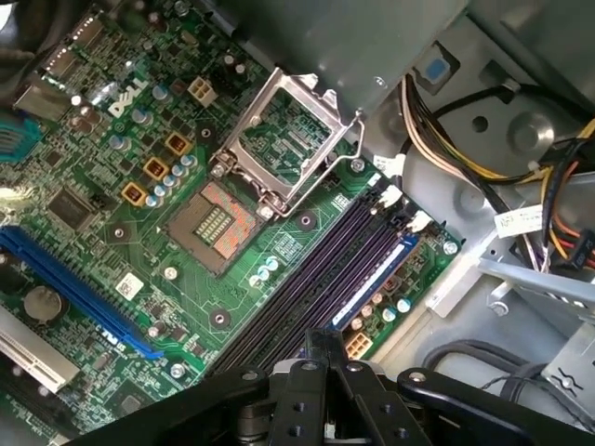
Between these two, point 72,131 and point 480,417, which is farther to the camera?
point 72,131

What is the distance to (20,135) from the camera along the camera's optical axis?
0.629 ft

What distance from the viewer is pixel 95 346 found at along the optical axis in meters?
0.211

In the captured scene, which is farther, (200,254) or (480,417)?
(200,254)

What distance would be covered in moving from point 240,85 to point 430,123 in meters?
0.110

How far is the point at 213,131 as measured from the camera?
20.8cm

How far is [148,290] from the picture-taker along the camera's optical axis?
211 millimetres

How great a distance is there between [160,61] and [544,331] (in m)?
0.284

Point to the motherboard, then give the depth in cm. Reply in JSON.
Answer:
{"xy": [103, 186], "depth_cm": 20.8}

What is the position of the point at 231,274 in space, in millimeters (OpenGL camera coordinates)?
(-38, -27, -212)

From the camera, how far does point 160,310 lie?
0.690ft

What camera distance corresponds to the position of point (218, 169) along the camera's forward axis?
8.16 inches

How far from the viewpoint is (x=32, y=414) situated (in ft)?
0.692

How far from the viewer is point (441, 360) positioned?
23.2 centimetres

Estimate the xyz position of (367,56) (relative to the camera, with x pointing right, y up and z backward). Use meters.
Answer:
(0.026, 0.063, -0.135)

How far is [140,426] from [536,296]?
204 mm

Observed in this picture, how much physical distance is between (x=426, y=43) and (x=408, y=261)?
13.4 cm
